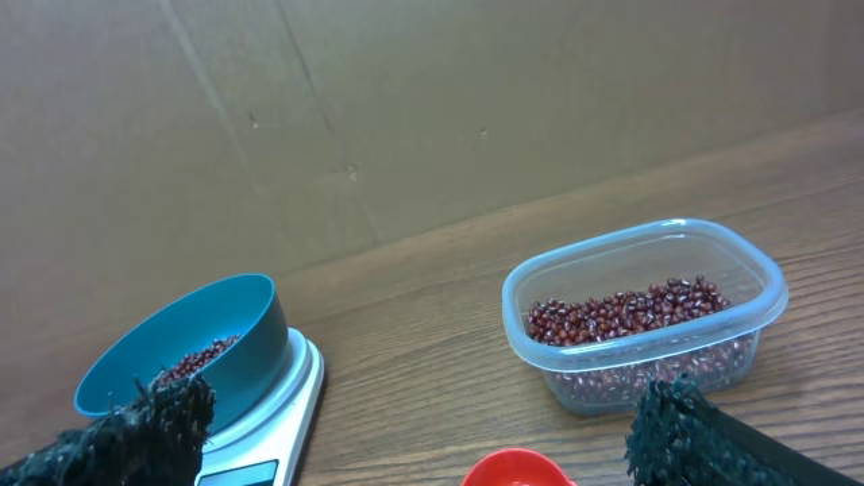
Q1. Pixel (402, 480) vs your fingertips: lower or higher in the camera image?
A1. Pixel (402, 480) is lower in the camera image.

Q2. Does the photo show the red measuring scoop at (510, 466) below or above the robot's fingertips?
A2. The red measuring scoop at (510, 466) appears below the robot's fingertips in the photo.

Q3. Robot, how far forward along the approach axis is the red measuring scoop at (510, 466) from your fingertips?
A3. 0.099 m along the approach axis.

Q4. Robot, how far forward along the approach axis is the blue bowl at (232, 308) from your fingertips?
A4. 0.302 m along the approach axis.

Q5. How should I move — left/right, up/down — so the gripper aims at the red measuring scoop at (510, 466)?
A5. Correction is 0.046 m right and 0.146 m down.

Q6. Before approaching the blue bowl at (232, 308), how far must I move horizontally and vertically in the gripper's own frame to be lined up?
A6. Go 0.201 m left and 0.176 m down.

